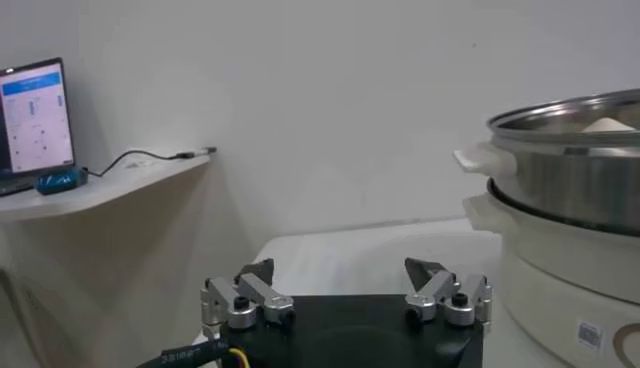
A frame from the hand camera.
- lens-to-surface at (15, 325) distance: 104.8 cm.
- the steamer @ (570, 170) distance to camera: 24.3 cm.
- depth difference (the surface at (430, 208) farther than the surface at (22, 204)): 24.1 cm.
- nearest pick (the surface at (542, 175), the surface at (318, 28)): The surface at (542, 175).
